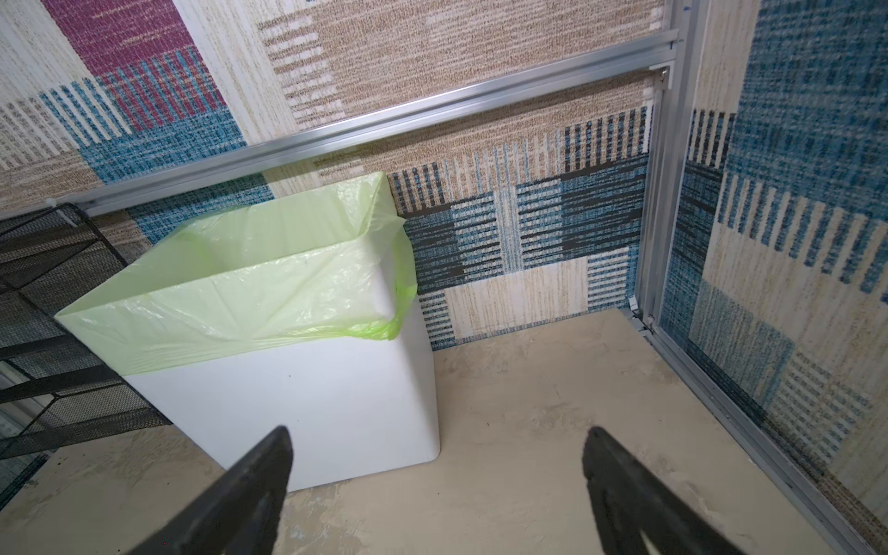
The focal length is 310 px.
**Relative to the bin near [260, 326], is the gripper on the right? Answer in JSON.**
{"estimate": true}

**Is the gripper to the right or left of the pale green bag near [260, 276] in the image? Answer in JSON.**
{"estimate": "right"}

